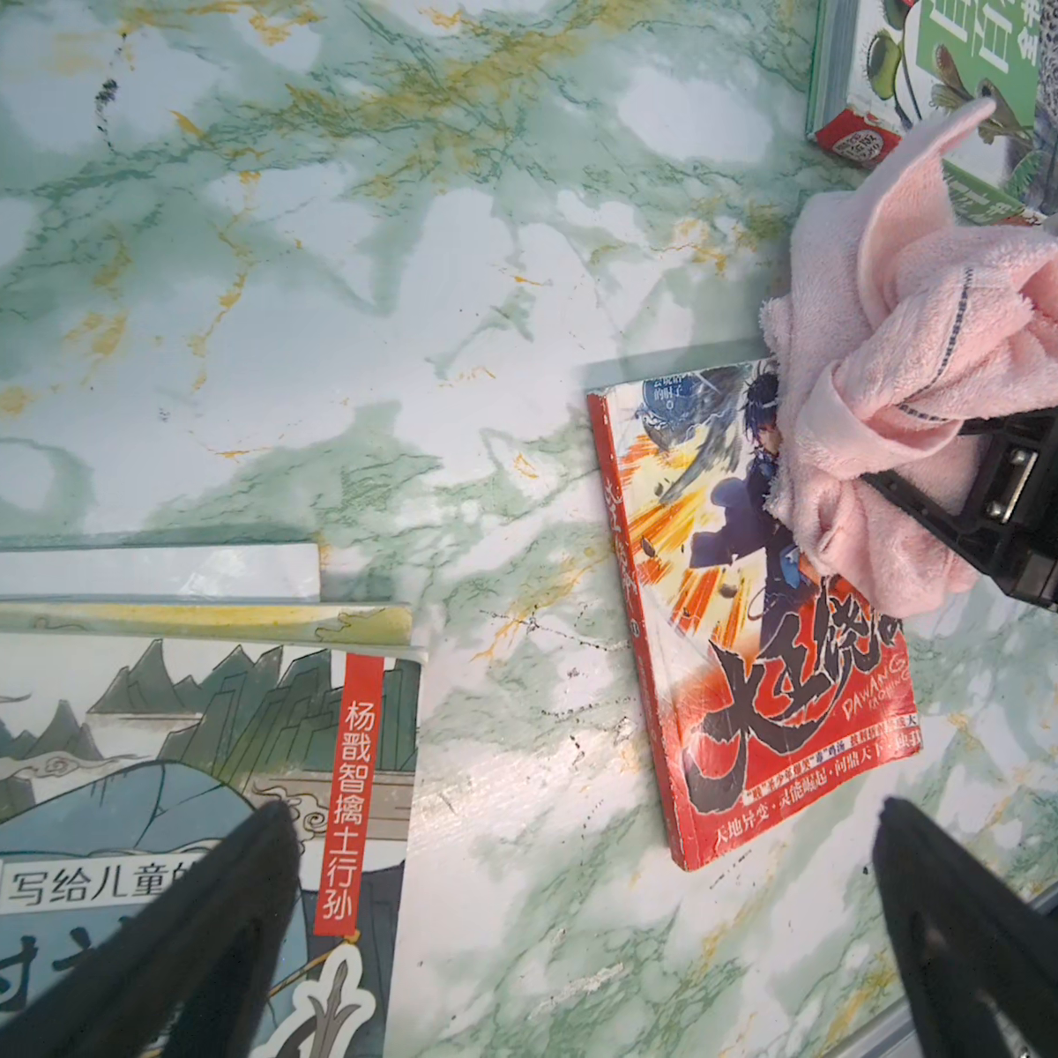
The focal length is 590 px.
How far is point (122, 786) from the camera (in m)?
0.179
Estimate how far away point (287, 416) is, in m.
0.209
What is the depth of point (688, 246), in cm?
27.6
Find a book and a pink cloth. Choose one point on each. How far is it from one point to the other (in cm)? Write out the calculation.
Book: pixel (771, 663), depth ≈ 27.9 cm
Pink cloth: pixel (930, 324), depth ≈ 21.3 cm
Gap across the image ≈ 13.5 cm
Depth gap = 27.9 - 21.3 = 6.6 cm
Total distance = √(gap across the image² + depth gap²) = √(13.5² + 6.6²) = 15.0 cm
